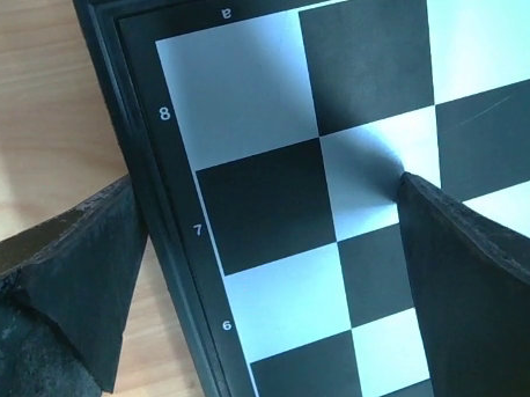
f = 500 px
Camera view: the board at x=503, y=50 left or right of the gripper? right
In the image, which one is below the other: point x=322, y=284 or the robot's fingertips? Point x=322, y=284
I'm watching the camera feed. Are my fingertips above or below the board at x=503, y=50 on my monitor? Below
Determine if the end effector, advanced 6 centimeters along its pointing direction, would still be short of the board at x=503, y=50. No
